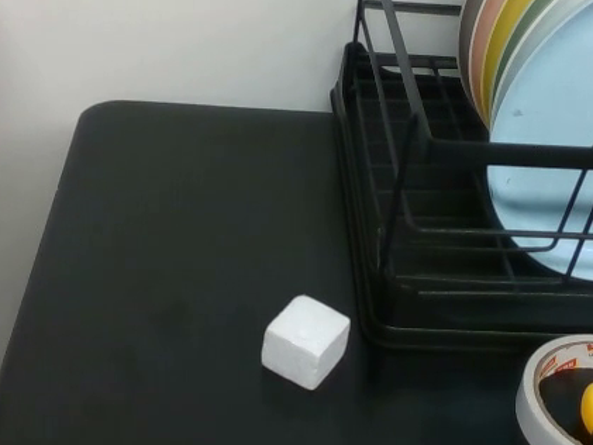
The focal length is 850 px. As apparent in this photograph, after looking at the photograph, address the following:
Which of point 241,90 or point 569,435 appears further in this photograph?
point 241,90

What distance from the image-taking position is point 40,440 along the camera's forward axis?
0.42 m

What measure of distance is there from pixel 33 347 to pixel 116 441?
0.08 meters

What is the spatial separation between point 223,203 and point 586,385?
10.61 inches

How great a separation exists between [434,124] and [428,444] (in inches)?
11.96

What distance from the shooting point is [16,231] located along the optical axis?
82.1 cm

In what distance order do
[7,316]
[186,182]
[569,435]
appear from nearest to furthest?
[569,435] < [186,182] < [7,316]

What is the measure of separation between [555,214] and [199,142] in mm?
276

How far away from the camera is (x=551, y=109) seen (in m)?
0.51

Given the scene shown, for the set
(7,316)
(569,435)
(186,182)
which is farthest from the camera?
(7,316)

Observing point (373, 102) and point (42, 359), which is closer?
point (42, 359)

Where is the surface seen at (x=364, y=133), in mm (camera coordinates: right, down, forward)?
(49, -65, 624)

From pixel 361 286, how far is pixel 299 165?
0.15 metres

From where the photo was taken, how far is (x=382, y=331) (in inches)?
19.25

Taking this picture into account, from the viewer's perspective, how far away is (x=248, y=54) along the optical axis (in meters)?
0.72

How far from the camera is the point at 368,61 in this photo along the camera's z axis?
720mm

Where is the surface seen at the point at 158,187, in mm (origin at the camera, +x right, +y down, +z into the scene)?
(-98, -24, 608)

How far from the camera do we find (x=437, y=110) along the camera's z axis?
2.259ft

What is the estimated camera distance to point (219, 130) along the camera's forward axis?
679 mm

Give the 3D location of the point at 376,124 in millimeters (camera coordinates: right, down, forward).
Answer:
(63, -76, 666)

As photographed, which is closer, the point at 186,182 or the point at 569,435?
the point at 569,435

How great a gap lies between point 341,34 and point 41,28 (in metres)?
0.24

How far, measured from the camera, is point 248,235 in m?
0.57
